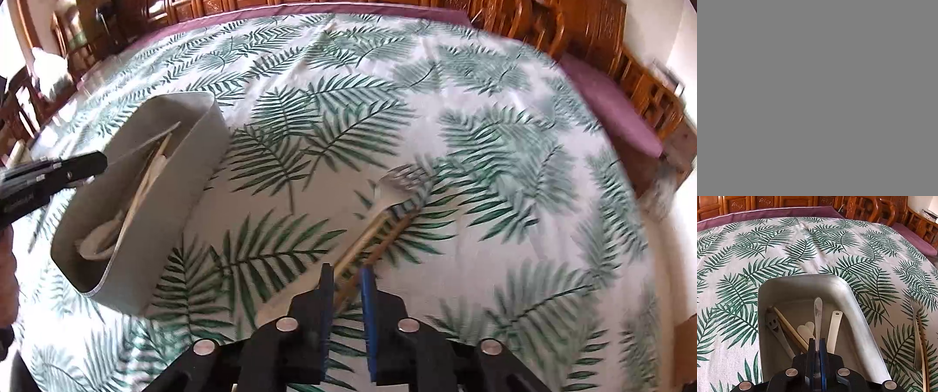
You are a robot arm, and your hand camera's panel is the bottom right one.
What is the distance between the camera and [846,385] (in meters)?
0.069

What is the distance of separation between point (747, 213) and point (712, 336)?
0.965 meters

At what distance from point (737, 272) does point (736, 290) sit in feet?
0.178

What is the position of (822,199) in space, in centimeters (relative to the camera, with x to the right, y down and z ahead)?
(4.2, -77.8, 104.5)

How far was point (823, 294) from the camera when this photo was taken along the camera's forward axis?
0.235m

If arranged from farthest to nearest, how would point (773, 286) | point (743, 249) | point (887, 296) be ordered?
point (743, 249)
point (887, 296)
point (773, 286)

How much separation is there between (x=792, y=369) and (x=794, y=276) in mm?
146

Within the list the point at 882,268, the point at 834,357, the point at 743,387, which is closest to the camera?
the point at 743,387

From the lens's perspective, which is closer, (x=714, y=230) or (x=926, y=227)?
(x=714, y=230)

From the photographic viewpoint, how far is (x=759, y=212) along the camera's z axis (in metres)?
0.860

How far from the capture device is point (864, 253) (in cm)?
39.3

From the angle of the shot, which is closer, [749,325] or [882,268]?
[749,325]

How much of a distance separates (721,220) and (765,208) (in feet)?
1.148

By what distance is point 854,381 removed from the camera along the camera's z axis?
0.223ft

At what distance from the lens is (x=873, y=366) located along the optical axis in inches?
5.91

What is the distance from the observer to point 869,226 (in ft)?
1.895

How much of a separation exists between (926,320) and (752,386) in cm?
33.5

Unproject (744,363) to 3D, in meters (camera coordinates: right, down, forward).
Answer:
(-0.094, 0.088, 0.161)

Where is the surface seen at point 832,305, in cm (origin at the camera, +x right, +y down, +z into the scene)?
(2.4, 1.9, 24.2)

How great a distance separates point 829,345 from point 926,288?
35.1cm

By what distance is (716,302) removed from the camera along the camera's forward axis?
217mm

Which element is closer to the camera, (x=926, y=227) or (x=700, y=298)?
(x=700, y=298)

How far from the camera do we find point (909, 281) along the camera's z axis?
347 millimetres
